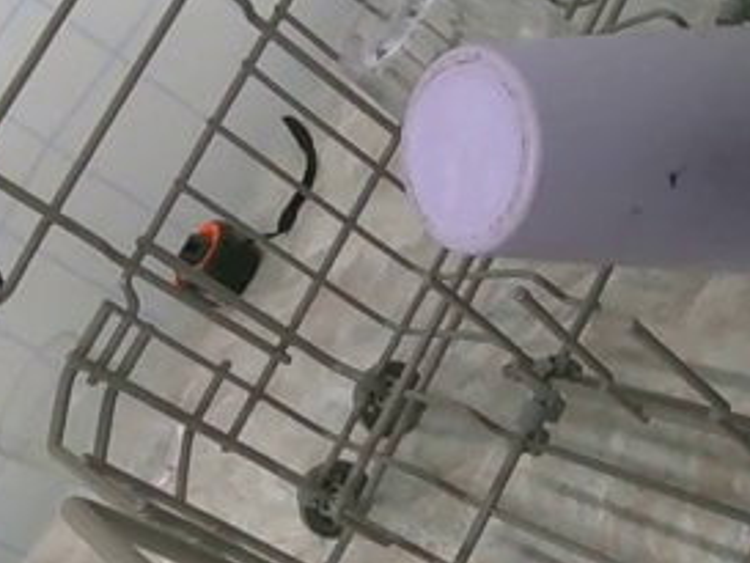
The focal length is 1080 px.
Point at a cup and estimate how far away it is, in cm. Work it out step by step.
Location: (597, 149)
Endpoints: (592, 262), (603, 37)
Apparent span = sqrt((603 - 592)**2 + (262 - 37)**2) = 225 px
True span ~ 6.5 cm
Depth = focal length * true span / apparent span = 1080 * 6.5 / 225 = 31.2 cm
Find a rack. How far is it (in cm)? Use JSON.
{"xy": [548, 547], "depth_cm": 40.9}
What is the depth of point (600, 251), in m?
0.319
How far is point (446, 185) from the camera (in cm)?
31.7
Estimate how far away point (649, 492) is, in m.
0.387
